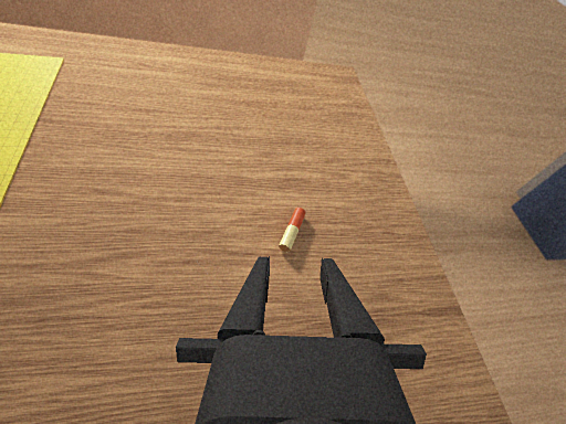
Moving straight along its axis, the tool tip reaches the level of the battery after 7.5cm.
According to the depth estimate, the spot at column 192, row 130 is 32.9cm from the camera.
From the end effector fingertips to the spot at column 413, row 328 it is 12.3cm.
